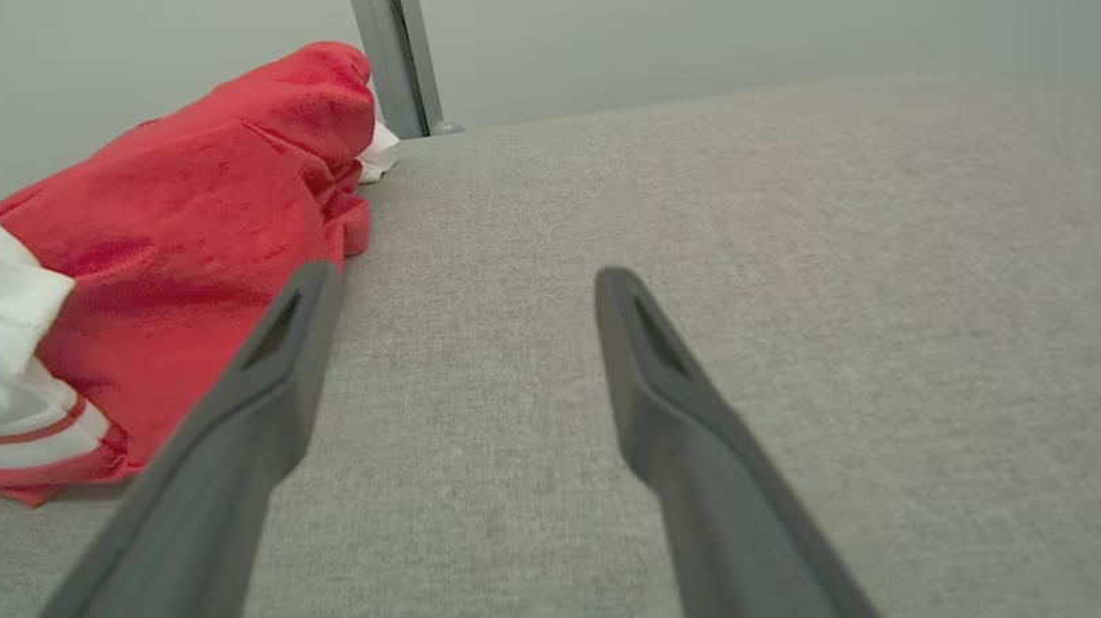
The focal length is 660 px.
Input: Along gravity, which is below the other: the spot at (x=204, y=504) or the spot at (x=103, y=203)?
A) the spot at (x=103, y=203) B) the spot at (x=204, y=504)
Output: A) the spot at (x=103, y=203)
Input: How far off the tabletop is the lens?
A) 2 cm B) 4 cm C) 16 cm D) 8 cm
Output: C) 16 cm
